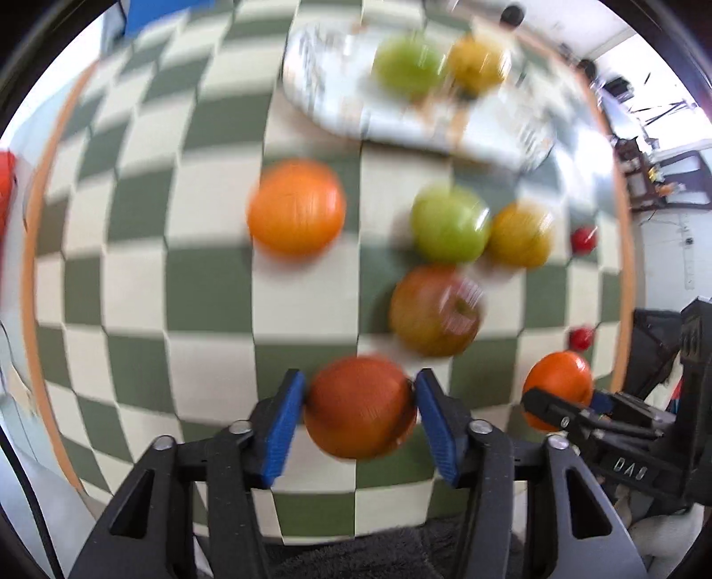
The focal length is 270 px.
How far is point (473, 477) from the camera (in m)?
0.062
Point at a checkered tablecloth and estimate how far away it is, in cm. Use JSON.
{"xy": [213, 285], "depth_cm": 20.6}
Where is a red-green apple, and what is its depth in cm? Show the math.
Position in the image: (436, 309)
Opposite edges: (436, 265), (436, 357)
Span in pixels = 357 − 265 = 92 px
Actual span ≈ 6.5 cm
Distance = focal length × actual span / span in pixels = 270 × 6.5 / 92 = 19.1 cm
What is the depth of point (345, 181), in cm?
21.7
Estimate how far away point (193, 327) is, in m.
0.204
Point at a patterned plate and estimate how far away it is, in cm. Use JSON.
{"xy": [321, 80], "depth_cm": 19.9}
